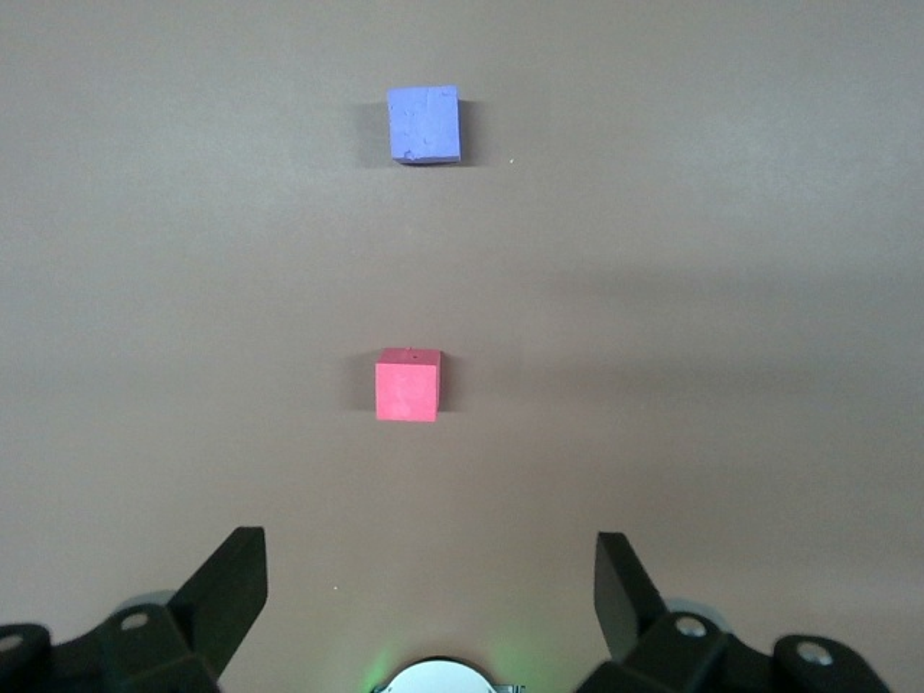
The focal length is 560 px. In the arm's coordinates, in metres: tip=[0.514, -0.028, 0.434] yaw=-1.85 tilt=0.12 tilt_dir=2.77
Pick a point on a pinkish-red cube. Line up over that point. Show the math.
Pinkish-red cube: at (406, 371)
Spot straight below the gripper: (461, 325)
Error right in the picture ≈ -0.053 m
Error up in the picture ≈ -0.035 m
Picture right, in the arm's axes = (cos(yaw), sin(yaw)) = (cos(-1.85), sin(-1.85)) = (-0.276, -0.961)
Picture up, in the arm's axes = (-sin(yaw), cos(yaw)) = (0.961, -0.276)
Move = error right × picture right + error up × picture up = -0.053 × (-0.276, -0.961) + (-0.035) × (0.961, -0.276) = (-0.019, 0.061) m
Goal = tip + move = (0.514, -0.028) + (-0.019, 0.061) = (0.495, 0.033) m
Distance to move = √((-0.019)² + 0.061²) = 0.064 m
Lined up already (within 0.02 m)? 0.064 ≥ 0.02, so no
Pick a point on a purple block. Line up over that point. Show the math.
Purple block: at (422, 111)
Spot straight below the gripper: (461, 325)
Error right in the picture ≈ -0.029 m
Error up in the picture ≈ 0.201 m
Picture right, in the arm's axes = (cos(yaw), sin(yaw)) = (cos(-1.85), sin(-1.85)) = (-0.276, -0.961)
Picture up, in the arm's axes = (-sin(yaw), cos(yaw)) = (0.961, -0.276)
Move = error right × picture right + error up × picture up = -0.029 × (-0.276, -0.961) + 0.201 × (0.961, -0.276) = (0.201, -0.028) m
Goal = tip + move = (0.514, -0.028) + (0.201, -0.028) = (0.715, -0.056) m
Distance to move = √(0.201² + (-0.028)²) = 0.203 m
Lined up already (within 0.02 m)? 0.203 ≥ 0.02, so no
